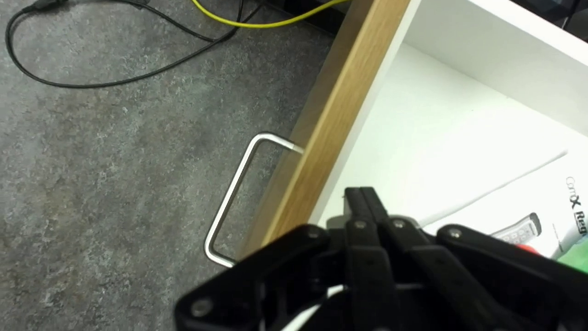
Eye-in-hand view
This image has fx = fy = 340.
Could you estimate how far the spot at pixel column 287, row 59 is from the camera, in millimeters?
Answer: Estimated at 988 millimetres.
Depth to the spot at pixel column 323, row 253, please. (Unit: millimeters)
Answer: About 120 millimetres.
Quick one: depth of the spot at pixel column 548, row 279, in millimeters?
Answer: About 96 millimetres from the camera.
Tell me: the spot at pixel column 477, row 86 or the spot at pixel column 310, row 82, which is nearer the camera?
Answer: That's the spot at pixel column 477, row 86.
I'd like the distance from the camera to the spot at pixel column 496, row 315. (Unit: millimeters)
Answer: Its depth is about 75 millimetres.
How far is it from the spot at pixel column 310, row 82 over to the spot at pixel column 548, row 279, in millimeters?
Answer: roughly 944 millimetres
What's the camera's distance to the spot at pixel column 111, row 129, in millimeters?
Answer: Roughly 971 millimetres.
